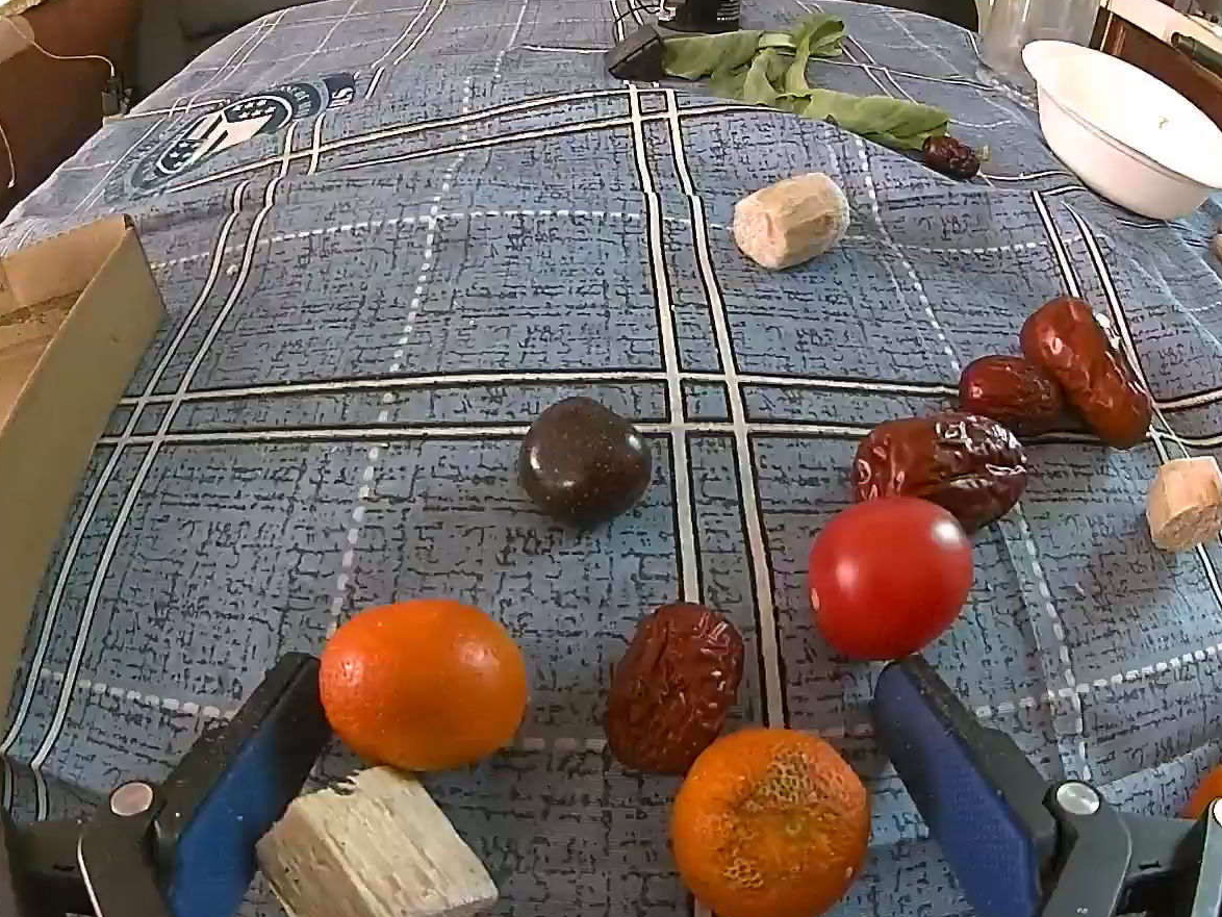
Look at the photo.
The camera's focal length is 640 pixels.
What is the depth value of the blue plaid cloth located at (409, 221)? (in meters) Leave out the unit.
0.194
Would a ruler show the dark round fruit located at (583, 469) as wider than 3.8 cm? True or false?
False.
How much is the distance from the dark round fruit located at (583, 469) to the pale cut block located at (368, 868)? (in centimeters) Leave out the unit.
8.2
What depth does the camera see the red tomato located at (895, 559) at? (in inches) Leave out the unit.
3.9
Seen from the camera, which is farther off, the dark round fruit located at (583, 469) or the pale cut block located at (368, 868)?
dark round fruit
